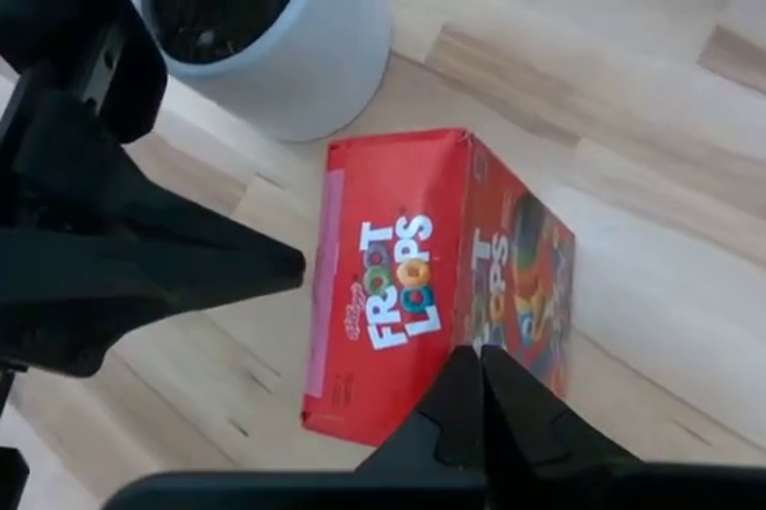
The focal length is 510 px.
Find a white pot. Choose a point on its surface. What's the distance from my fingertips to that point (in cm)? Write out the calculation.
Where the fingertips would meet: pixel (472, 369), depth ≈ 10.9 cm
White pot: pixel (297, 83), depth ≈ 23.0 cm
Forward = object depth - fingertip depth = 23.0 - 10.9 = 12.1 cm
Right of the fingertips ≈ -6.8 cm
Down from the fingertips ≈ -11.0 cm
Straight-line distance = √(forward² + right² + down²) = √(12.1² + (-6.8)² + (-11.0)²) = 17.7 cm
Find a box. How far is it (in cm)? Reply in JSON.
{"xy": [445, 255], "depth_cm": 10.9}
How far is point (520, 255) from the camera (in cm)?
14.6
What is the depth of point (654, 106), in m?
0.218
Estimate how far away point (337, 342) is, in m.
0.117
